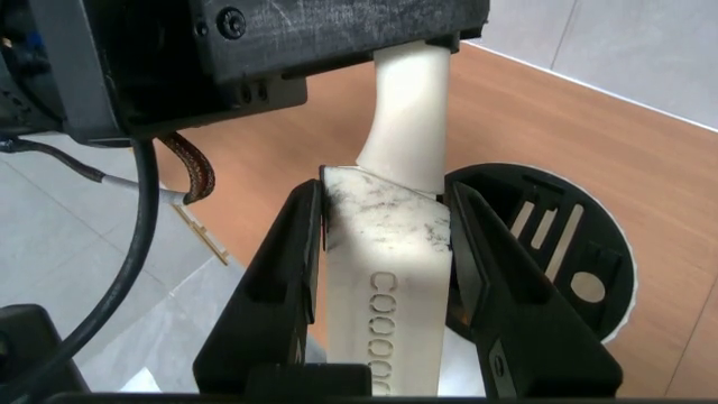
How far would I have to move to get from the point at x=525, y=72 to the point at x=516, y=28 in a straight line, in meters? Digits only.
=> 0.075
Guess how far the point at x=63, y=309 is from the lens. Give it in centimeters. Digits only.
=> 102.9
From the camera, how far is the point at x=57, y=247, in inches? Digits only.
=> 36.8
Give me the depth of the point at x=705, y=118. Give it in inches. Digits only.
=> 19.8
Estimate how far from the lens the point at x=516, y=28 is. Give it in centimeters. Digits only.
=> 61.8
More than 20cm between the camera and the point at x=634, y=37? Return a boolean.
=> true
